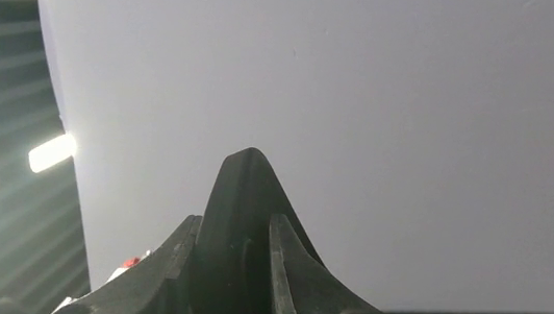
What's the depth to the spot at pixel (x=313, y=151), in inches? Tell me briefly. From where the picture was taken, the spot at pixel (x=313, y=151) is about 27.4 in away.
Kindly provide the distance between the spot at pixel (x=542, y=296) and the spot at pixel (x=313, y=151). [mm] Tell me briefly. The spot at pixel (x=542, y=296) and the spot at pixel (x=313, y=151) are 413 mm apart.
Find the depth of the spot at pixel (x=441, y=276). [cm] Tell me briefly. From where the picture was taken, the spot at pixel (x=441, y=276) is about 73.0 cm away.
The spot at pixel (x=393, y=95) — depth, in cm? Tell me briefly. The camera sees the spot at pixel (x=393, y=95) at a depth of 63.2 cm.
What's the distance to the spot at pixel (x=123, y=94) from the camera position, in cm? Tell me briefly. From the lens, the spot at pixel (x=123, y=94) is about 74.4 cm away.
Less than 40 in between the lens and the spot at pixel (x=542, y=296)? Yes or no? yes
